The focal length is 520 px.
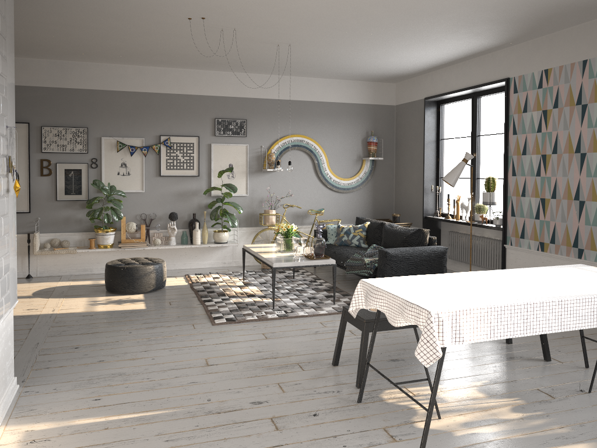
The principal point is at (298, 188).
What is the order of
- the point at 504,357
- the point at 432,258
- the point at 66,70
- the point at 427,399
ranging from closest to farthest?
the point at 427,399, the point at 504,357, the point at 432,258, the point at 66,70

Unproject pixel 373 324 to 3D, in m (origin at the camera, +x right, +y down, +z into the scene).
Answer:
(0.52, 0.94, 3.57)

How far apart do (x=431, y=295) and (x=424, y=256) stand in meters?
3.19

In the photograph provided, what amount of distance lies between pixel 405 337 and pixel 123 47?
4.73 meters

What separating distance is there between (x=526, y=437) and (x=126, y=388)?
2.51 m

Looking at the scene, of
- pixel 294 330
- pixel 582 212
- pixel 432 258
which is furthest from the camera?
pixel 432 258

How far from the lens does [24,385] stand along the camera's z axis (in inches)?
139

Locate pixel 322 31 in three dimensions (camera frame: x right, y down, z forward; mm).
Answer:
(256, -1709, 5598)

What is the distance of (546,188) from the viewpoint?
5.72m

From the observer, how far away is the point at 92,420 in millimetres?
3045

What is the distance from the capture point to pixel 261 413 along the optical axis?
3.15 meters

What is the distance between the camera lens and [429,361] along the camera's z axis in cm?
252

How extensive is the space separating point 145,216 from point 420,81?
470 cm

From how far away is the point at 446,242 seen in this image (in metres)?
7.97

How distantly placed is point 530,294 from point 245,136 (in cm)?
571

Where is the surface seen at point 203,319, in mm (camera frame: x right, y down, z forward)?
(-943, 1300, 5134)

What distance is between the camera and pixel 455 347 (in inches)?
171

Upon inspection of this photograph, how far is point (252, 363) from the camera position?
3967mm

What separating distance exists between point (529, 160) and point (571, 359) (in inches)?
100

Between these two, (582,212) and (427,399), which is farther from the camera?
(582,212)

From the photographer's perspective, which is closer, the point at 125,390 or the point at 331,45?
the point at 125,390

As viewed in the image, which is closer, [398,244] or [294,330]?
[294,330]

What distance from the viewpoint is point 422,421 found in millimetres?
3056
